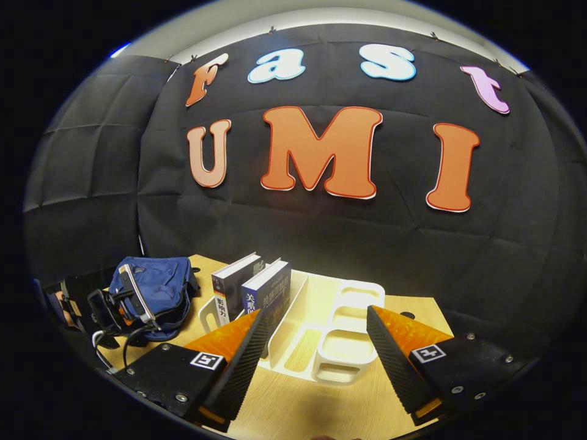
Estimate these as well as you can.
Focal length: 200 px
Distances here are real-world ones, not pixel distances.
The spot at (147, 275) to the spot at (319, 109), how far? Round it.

approx. 0.84 m

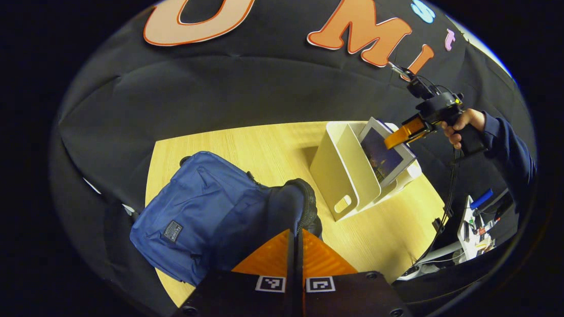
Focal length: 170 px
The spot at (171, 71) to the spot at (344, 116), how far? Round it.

approx. 0.75 m

